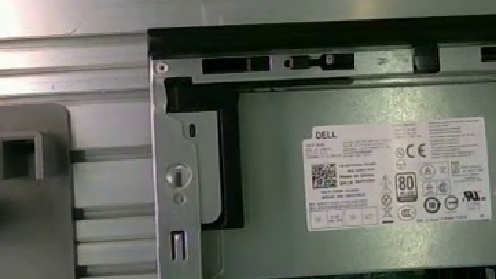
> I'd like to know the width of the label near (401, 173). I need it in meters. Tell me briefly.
A grasp on the label near (401, 173) requires a jaw opening of about 0.041 m.
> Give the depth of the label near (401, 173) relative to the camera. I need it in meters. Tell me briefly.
From the viewpoint of this photo, the label near (401, 173) is 0.222 m away.
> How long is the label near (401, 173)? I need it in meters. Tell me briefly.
The span of the label near (401, 173) along its longest direction is 0.076 m.
